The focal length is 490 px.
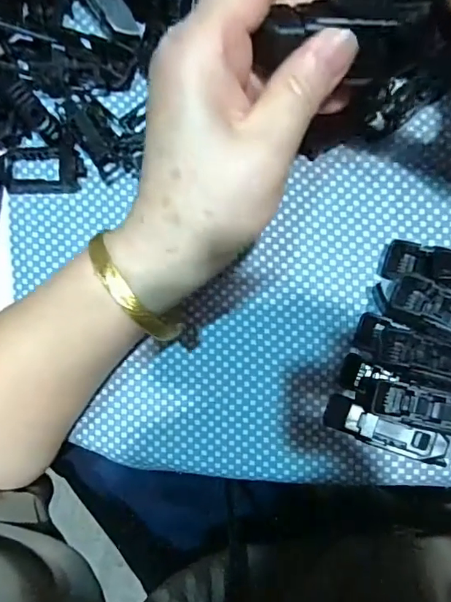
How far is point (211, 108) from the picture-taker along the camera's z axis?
183mm

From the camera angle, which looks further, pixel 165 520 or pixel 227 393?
pixel 165 520

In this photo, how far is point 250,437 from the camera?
0.263 meters

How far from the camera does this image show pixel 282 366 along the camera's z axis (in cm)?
26.6

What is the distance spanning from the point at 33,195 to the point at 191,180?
0.532ft

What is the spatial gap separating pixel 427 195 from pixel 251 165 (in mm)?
130

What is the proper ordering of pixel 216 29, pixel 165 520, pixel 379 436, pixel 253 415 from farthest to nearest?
pixel 165 520
pixel 253 415
pixel 379 436
pixel 216 29

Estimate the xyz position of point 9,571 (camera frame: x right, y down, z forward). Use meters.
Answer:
(-0.098, 0.124, 0.213)

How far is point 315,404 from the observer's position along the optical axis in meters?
0.258

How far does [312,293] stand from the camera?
0.271m

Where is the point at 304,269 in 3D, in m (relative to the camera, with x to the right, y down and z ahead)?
(0.045, -0.015, 0.274)

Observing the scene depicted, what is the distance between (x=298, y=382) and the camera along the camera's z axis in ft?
0.861

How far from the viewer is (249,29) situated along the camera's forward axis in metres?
0.188

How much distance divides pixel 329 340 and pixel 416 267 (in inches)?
2.36

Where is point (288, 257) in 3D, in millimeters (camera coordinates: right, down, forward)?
(36, -21, 278)

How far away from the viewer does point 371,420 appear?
23.8 centimetres

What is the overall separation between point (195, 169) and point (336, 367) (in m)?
0.131

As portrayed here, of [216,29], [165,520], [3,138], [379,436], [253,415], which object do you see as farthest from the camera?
[165,520]

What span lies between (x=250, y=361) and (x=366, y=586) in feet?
0.484

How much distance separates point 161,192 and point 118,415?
0.144 m

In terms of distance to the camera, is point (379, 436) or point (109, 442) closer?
point (379, 436)

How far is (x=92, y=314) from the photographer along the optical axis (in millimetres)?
224

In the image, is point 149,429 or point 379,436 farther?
point 149,429
